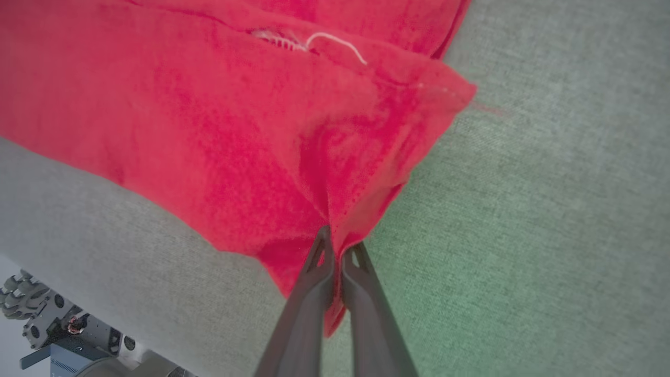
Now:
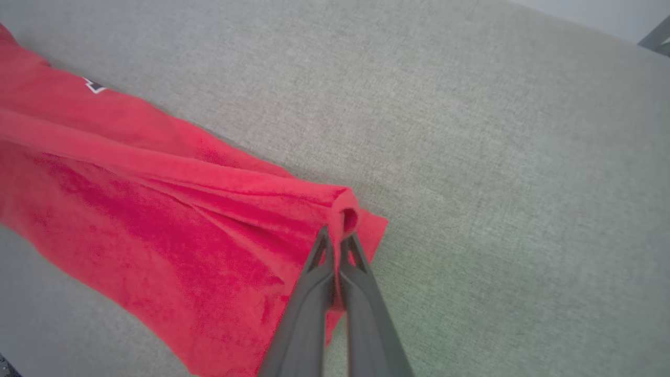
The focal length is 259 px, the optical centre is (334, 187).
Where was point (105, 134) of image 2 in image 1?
out of view
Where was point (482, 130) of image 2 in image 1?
out of view
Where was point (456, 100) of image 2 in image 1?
out of view
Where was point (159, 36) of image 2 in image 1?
out of view
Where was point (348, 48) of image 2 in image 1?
out of view
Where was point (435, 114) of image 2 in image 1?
out of view
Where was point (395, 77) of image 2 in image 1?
out of view
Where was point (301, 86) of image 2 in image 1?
out of view
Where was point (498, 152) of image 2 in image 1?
out of view
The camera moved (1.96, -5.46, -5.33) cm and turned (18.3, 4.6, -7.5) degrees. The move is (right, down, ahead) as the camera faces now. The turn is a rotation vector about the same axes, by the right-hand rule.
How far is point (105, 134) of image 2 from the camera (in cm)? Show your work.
Same point in image 1: out of view, so can't triangulate
Estimated depth ≈ 17.8 cm
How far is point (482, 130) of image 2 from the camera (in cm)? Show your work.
Same point in image 1: out of view, so can't triangulate
Estimated depth ≈ 18.4 cm
